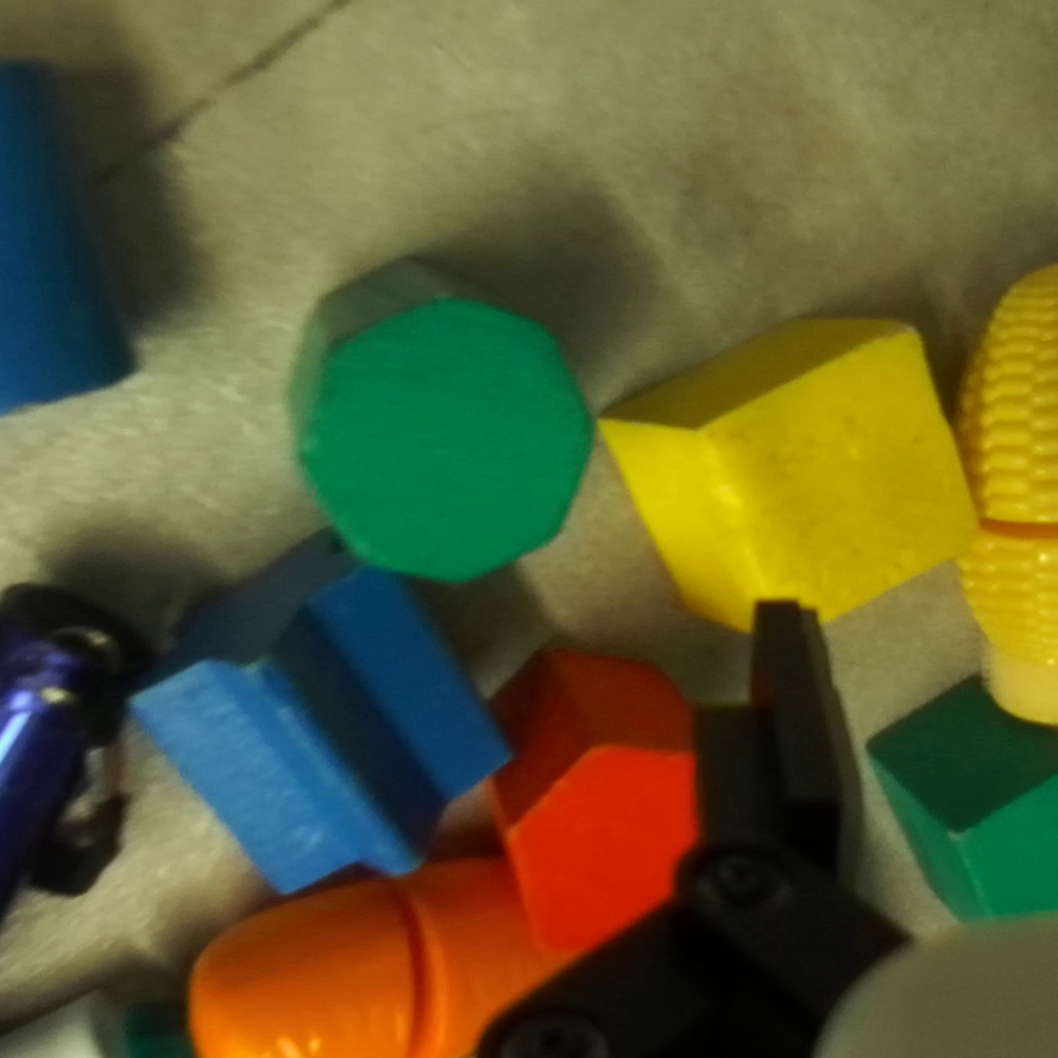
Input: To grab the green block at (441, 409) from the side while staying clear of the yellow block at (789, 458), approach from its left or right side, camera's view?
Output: Left
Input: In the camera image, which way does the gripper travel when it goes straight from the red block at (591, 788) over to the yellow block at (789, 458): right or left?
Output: Right
